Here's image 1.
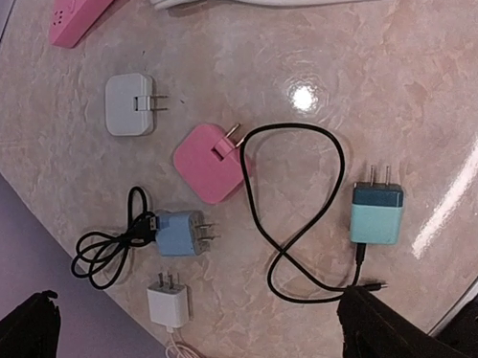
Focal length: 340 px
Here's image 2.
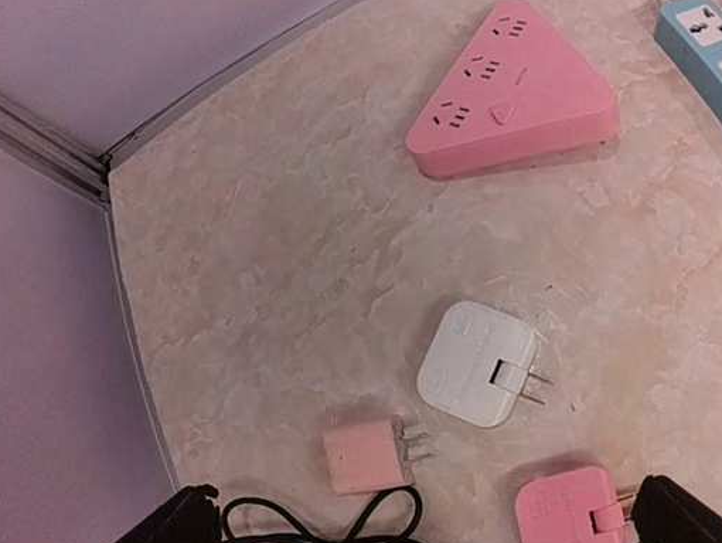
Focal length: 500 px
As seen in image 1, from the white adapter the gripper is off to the right.
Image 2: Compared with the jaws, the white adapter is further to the right in the image.
